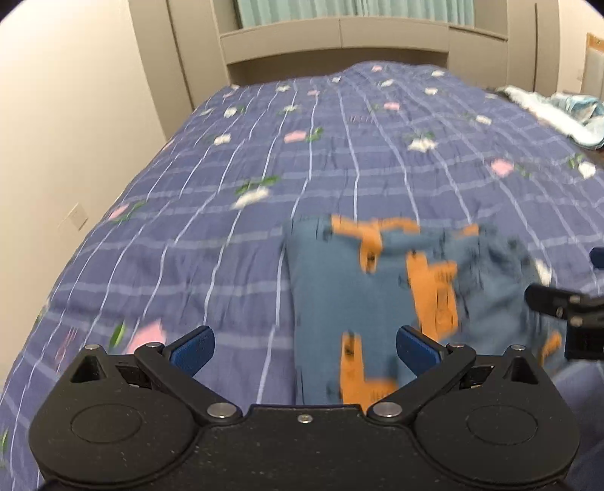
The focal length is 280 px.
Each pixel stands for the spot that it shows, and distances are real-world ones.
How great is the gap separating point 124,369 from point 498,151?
52.8cm

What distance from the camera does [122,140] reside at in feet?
4.180

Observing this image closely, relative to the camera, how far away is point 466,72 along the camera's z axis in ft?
4.326

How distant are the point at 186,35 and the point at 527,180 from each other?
188.6 cm

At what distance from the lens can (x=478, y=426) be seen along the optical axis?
0.047 m

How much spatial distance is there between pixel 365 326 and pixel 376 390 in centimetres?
4.2

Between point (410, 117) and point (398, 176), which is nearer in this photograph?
point (398, 176)

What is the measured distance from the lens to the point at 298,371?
15.2 centimetres

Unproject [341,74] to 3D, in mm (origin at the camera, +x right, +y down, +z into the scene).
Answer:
(156, -804, 1026)

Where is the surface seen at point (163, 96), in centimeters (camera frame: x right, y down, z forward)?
(-95.5, -110.1, 149.8)

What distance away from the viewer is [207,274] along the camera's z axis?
27.0 cm

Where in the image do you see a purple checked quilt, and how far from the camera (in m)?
(339,151), 0.434 m

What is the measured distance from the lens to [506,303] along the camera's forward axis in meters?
0.162

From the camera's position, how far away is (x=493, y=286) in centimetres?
17.3

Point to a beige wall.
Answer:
(56, 132)

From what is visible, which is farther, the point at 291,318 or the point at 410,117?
the point at 410,117

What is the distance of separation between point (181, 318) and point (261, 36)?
1.728 meters

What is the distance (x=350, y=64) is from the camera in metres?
1.464

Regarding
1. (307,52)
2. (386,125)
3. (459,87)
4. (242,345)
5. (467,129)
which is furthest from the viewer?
(307,52)
